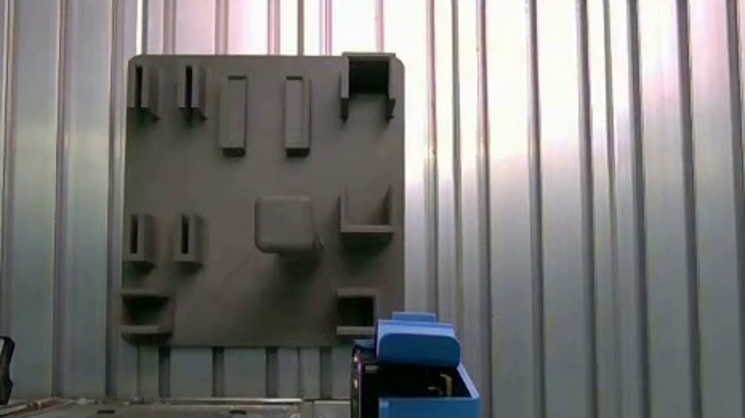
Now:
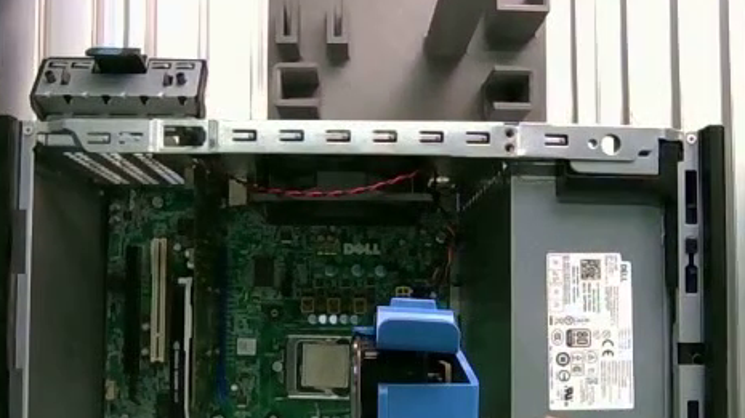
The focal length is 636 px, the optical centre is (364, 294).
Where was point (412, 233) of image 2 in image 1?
out of view
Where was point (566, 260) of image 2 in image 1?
out of view
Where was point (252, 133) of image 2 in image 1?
out of view
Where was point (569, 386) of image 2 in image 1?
out of view
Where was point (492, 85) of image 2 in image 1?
[341, 302]
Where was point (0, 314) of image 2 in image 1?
out of view
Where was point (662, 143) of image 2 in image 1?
out of view
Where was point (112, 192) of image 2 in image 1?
out of view
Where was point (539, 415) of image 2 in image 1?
out of view
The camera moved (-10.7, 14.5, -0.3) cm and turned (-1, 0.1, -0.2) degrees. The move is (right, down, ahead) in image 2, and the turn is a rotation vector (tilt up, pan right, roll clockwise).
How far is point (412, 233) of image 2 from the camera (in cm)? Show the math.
Match in image 1: out of view, so can't triangulate
Estimated depth: about 45.2 cm
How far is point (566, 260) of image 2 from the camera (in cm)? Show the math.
Match in image 1: out of view, so can't triangulate
Estimated depth: about 31.3 cm
